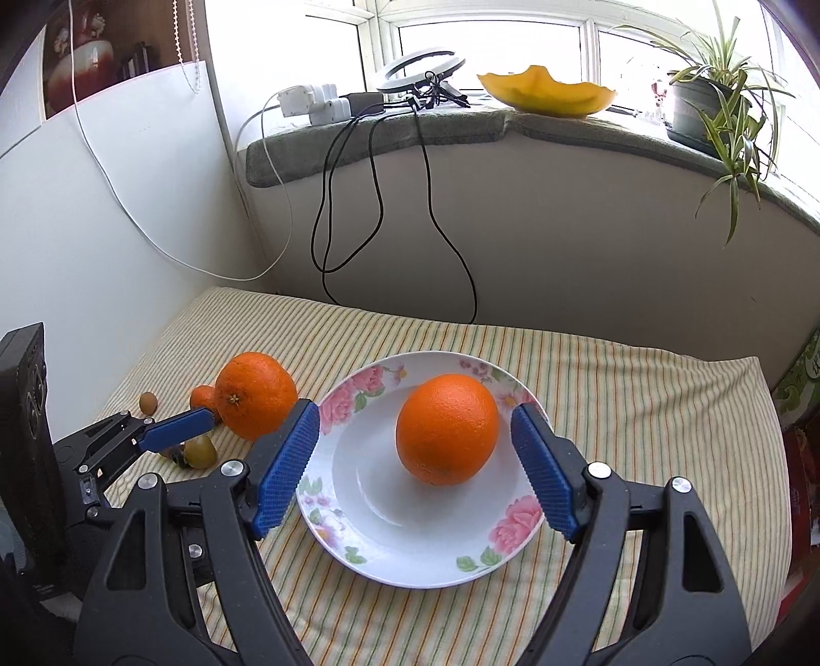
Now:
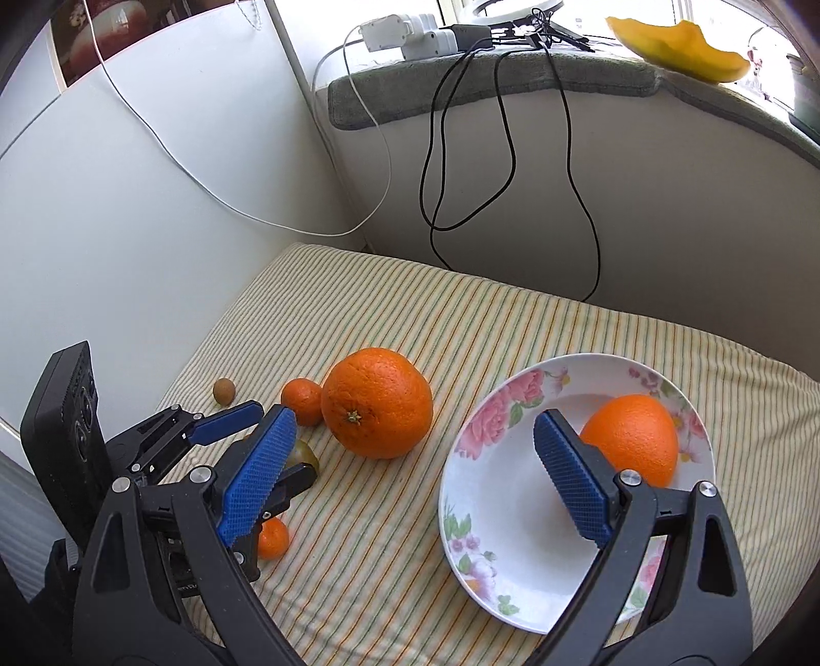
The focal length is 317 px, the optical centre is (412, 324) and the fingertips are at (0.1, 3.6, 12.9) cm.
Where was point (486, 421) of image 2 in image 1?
[335, 405]
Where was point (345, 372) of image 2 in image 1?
[229, 366]
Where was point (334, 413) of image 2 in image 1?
[222, 399]
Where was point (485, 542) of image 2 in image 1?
[336, 501]
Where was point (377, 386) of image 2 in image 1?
[250, 375]
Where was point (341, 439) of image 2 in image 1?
[228, 422]
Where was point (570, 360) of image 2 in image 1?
[405, 357]
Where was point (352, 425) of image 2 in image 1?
[233, 406]
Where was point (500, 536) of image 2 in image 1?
[351, 499]
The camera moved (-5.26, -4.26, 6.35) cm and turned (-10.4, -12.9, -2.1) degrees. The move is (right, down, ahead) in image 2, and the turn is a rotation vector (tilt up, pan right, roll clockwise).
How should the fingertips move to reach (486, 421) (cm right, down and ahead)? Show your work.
In image 1: (335, 405)
Lens distortion: too large to triangulate
Depth ≈ 18.6 cm
Right of the camera ≈ 4.6 cm
Down from the camera ≈ 6.0 cm
Offset = (right, down, depth) - fingertips = (4.6, 6.0, 18.6) - (0.1, 3.6, 12.9) = (4.5, 2.4, 5.7) cm
Would closing now pinch that exact spot? no
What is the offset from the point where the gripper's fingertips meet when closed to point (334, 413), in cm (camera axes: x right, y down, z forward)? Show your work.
In image 1: (222, 399)
Lens distortion: too large to triangulate
Depth ≈ 18.6 cm
Right of the camera ≈ -4.8 cm
Down from the camera ≈ 5.5 cm
Offset = (right, down, depth) - fingertips = (-4.8, 5.5, 18.6) - (0.1, 3.6, 12.9) = (-4.9, 1.9, 5.7) cm
Would closing now pinch that exact spot? no
